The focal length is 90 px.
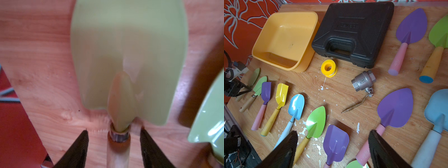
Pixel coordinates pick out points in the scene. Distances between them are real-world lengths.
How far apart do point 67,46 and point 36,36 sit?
0.093 feet

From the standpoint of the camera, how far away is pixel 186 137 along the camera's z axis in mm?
84

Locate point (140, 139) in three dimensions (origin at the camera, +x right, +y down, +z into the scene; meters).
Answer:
(0.028, 0.050, 0.092)

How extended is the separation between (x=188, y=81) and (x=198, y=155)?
0.251ft

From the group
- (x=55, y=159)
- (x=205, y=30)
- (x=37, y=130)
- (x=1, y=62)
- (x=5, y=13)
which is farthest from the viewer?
(x=55, y=159)

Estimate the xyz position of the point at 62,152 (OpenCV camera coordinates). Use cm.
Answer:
(-8.1, 10.4, 15.9)

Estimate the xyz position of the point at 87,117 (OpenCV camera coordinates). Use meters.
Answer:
(-0.027, 0.035, 0.105)

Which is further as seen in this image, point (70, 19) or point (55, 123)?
point (55, 123)

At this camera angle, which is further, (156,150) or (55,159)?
(55,159)

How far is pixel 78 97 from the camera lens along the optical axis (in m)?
0.095

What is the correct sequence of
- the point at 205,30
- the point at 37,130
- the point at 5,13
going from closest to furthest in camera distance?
the point at 205,30, the point at 5,13, the point at 37,130

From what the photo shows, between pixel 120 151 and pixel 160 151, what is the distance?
0.031 m

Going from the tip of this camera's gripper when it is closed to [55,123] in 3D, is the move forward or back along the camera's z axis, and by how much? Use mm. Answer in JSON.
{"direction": "forward", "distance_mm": 29}

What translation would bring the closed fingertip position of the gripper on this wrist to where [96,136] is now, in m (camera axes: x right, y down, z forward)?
(-0.021, 0.012, 0.020)

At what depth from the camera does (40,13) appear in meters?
0.067

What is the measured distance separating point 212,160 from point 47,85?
0.165m

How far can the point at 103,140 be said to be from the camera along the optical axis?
116 mm

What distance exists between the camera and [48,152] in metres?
0.174

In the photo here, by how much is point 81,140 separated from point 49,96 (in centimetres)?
5.9

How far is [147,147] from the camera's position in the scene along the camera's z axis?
7.5cm

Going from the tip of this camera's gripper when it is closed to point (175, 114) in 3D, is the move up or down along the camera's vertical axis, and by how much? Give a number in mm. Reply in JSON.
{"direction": "up", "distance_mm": 25}

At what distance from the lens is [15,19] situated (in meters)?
0.074

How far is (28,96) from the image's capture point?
0.116 metres

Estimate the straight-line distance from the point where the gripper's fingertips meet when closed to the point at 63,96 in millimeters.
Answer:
64

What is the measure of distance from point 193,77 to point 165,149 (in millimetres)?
75

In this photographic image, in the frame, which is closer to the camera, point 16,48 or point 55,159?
point 16,48

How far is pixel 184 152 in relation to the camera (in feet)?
0.303
